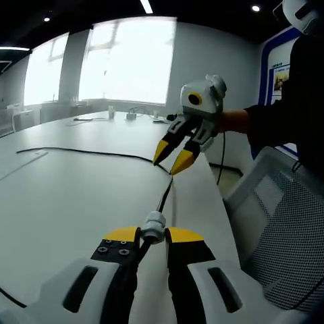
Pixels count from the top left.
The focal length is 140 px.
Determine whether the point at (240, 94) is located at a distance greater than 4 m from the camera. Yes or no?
no

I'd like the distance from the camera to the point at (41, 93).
about 2.36 m

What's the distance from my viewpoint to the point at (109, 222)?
about 0.21 m

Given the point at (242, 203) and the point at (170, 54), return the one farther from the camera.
the point at (170, 54)

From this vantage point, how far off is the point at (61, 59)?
about 2.01 m

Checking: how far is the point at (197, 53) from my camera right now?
about 1.81 m

